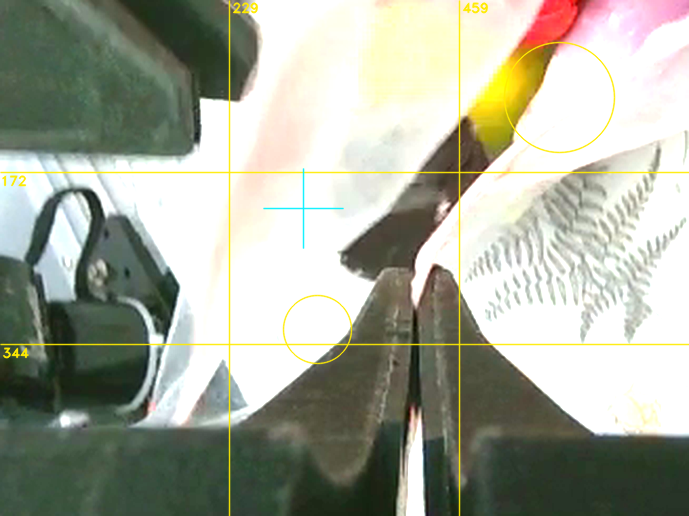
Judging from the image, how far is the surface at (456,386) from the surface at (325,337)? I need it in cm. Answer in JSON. {"answer_cm": 32.0}
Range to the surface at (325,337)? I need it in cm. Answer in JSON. {"answer_cm": 41.0}
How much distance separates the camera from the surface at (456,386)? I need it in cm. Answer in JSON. {"answer_cm": 9.1}
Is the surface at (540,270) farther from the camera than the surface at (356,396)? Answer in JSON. {"answer": true}
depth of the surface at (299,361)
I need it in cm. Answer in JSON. {"answer_cm": 42.2}
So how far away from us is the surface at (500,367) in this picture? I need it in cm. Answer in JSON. {"answer_cm": 9.8}
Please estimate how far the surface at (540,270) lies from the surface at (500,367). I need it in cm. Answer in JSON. {"answer_cm": 23.4}
